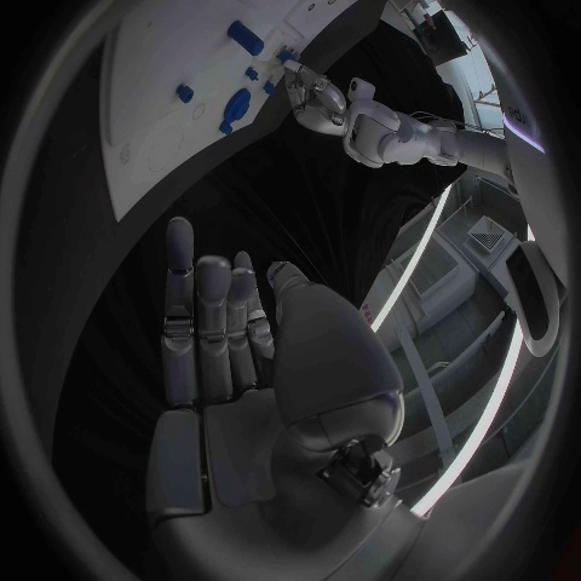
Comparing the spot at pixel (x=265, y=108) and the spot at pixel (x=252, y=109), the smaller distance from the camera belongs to the spot at pixel (x=252, y=109).
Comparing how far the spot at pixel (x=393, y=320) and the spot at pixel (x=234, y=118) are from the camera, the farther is the spot at pixel (x=393, y=320).
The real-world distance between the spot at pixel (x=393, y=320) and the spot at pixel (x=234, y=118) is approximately 2.458 meters.
